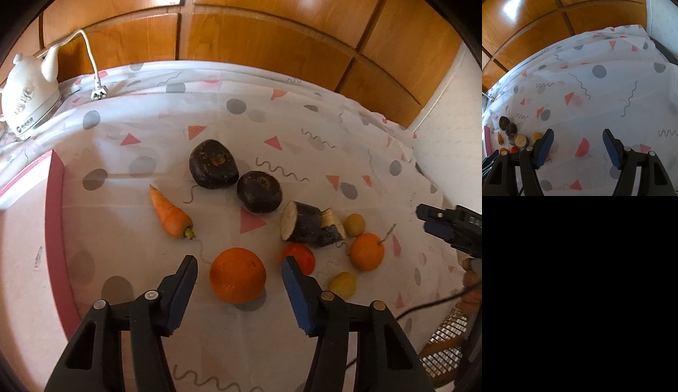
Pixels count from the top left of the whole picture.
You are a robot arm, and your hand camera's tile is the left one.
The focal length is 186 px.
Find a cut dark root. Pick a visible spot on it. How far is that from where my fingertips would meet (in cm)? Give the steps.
Where the fingertips would meet: pixel (239, 258), depth ≈ 13.1 cm
Cut dark root: pixel (310, 225), depth ≈ 14.5 cm
Forward = object depth − fingertip depth = 14.5 − 13.1 = 1.4 cm
Right of the fingertips ≈ 5.9 cm
Down from the fingertips ≈ -2.1 cm
Straight-line distance = √(forward² + right² + down²) = √(1.4² + 5.9² + (-2.1)²) = 6.4 cm
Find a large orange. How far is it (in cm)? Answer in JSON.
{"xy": [237, 274], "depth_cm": 11.2}
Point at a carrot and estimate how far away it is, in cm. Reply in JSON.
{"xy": [170, 215], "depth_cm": 13.6}
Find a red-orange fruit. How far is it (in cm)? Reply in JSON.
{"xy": [301, 256], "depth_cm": 13.8}
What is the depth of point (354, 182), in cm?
23.3
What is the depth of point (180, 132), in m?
0.21
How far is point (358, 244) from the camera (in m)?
0.16
